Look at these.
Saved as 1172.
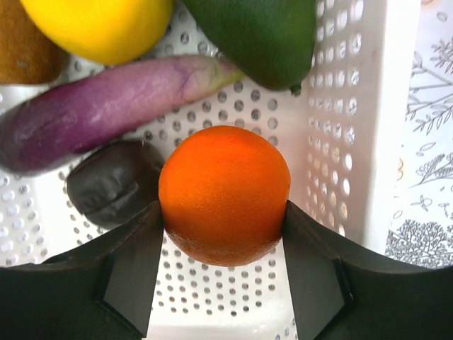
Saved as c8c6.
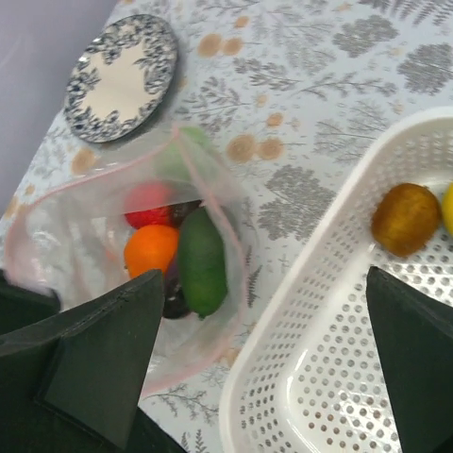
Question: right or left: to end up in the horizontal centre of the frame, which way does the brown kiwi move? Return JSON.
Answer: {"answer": "left"}

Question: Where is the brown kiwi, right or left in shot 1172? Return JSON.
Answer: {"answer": "left"}

